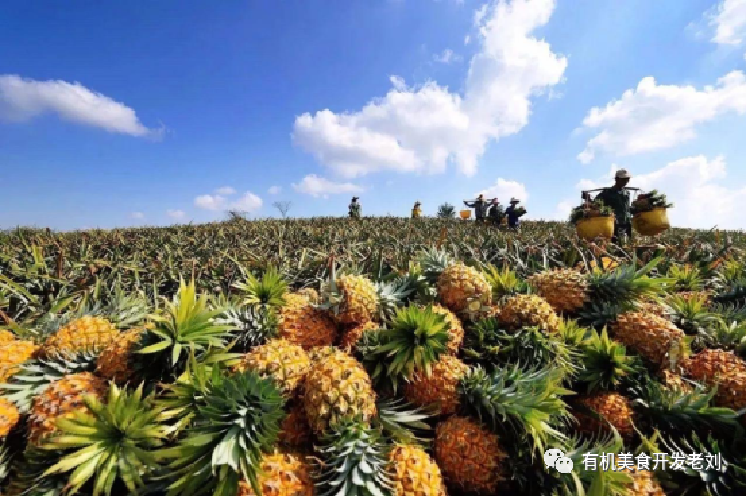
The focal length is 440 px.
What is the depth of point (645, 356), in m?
1.05
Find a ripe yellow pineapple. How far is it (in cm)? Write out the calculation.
Pixel: (337, 391)
Edge pixels: (324, 430), (344, 353)
Span in pixels = √((344 − 324)² + (430 − 353)²) = 80 px
Real span ≈ 14.1 cm
Depth = focal length × real span / span in pixels = 440 × 14.1 / 80 = 77.5 cm
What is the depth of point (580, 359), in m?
1.01
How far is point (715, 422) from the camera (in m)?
0.93
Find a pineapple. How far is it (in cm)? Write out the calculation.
Pixel: (595, 286)
Edge pixels: (532, 286), (668, 281)
Span in pixels = √((668 − 532)² + (286 − 281)²) = 136 px
Real span ≈ 36.0 cm
Depth = focal length × real span / span in pixels = 440 × 36.0 / 136 = 116.5 cm
